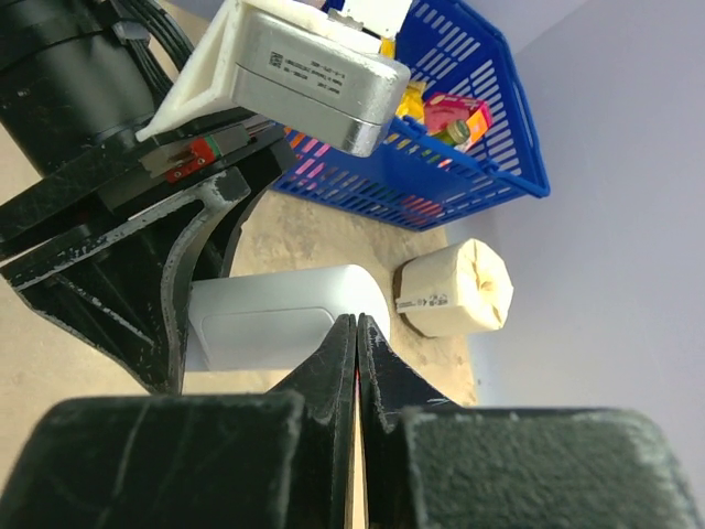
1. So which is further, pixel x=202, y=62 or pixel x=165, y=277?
pixel x=165, y=277
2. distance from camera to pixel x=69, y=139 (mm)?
about 138 mm
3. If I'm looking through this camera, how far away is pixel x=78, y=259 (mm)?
about 146 mm
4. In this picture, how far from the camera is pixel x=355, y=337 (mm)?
about 121 mm
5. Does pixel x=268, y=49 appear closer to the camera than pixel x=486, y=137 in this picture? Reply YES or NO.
YES
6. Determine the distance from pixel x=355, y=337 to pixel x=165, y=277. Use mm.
about 73 mm
